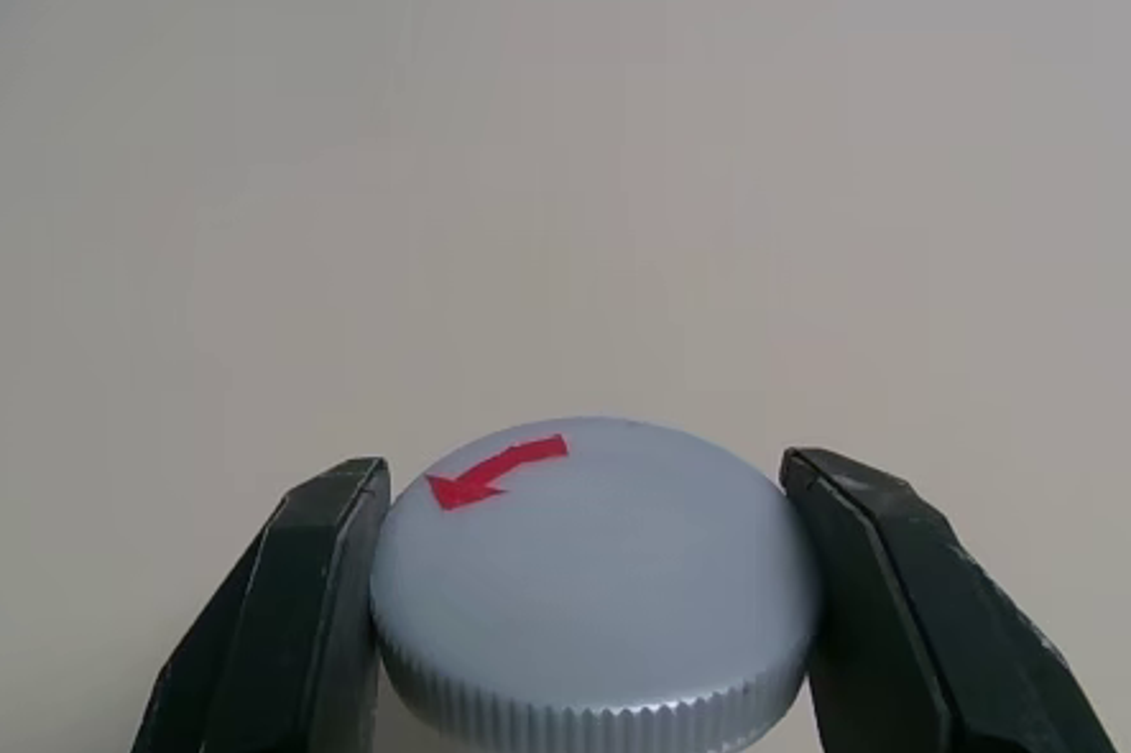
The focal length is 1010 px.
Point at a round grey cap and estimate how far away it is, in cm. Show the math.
Pixel: (593, 585)
Endpoints: (371, 597), (818, 597)
Span in pixels = 818 - 371 = 447 px
True span ~ 4.8 cm
Depth = focal length * true span / span in pixels = 1010 * 4.8 / 447 = 10.8 cm
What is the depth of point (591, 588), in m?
0.108
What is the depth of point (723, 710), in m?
0.099
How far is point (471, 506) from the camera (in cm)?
11.9
